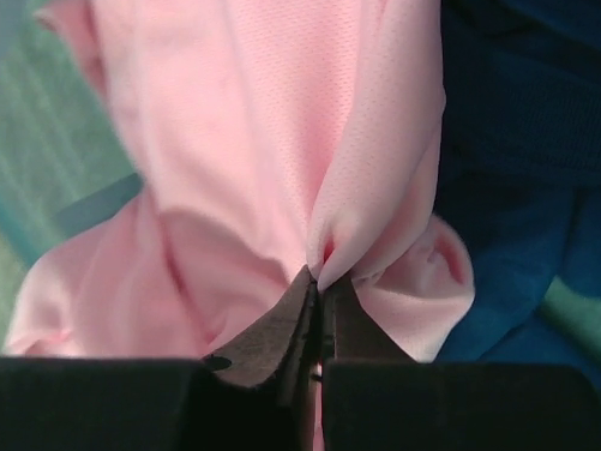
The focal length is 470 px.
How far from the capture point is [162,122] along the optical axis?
0.569 ft

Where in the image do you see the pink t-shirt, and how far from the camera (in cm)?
(344, 148), 11.2 cm

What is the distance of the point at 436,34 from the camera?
10.9 cm

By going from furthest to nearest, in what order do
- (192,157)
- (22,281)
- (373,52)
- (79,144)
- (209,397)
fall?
(22,281), (79,144), (192,157), (373,52), (209,397)

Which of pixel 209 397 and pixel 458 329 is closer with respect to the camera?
pixel 209 397

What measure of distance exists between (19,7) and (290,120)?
7.89 inches

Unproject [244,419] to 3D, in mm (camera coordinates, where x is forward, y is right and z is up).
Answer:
(48, -6, -19)

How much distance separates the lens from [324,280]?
12.5 centimetres

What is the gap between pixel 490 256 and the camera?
0.151m

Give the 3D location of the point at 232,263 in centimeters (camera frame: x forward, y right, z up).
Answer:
(17.0, -2.4, -1.3)

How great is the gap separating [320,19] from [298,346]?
83 millimetres

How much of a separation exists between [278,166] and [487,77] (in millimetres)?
61

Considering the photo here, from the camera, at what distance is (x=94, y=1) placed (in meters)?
0.192

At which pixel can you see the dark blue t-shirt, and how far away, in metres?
(574, 110), 0.107 metres

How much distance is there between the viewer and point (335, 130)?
0.127 metres

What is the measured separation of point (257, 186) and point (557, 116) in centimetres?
9.2

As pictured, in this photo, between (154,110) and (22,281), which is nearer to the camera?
(154,110)

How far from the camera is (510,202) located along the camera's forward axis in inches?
5.31

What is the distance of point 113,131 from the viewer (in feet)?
0.825
